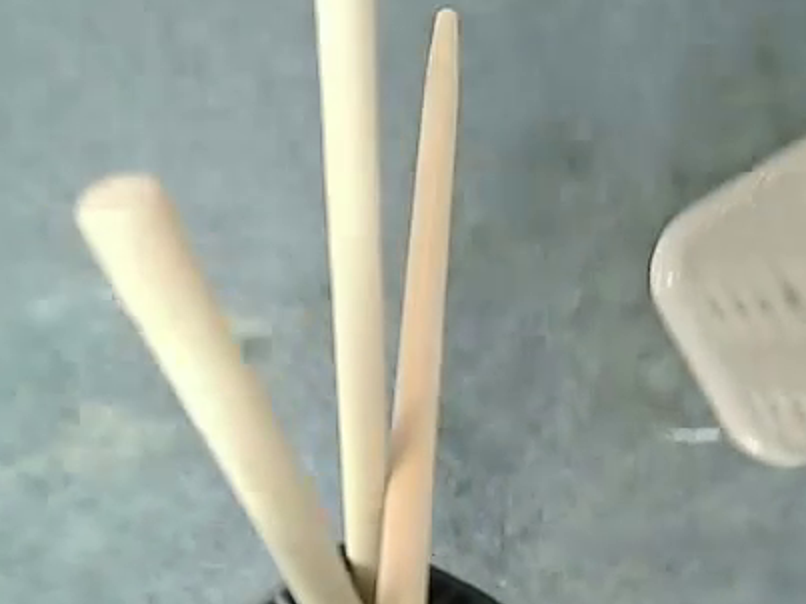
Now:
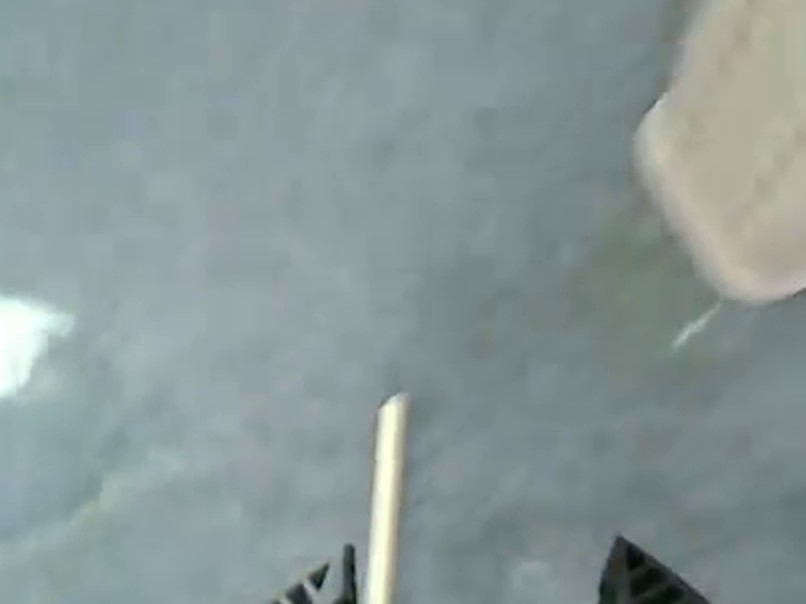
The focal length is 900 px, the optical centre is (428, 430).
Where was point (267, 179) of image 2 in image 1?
hidden
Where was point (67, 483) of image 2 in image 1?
out of view
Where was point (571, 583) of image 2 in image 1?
out of view
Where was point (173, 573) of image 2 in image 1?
out of view
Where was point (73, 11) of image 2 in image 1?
out of view
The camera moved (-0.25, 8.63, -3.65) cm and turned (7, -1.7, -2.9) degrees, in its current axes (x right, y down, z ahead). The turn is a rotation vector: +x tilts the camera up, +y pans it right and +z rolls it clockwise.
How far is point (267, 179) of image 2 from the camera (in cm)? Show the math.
Match in image 1: hidden, so can't triangulate
Estimated depth ≈ 30.0 cm
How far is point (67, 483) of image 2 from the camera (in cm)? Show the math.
Match in image 1: out of view, so can't triangulate
Estimated depth ≈ 29.3 cm
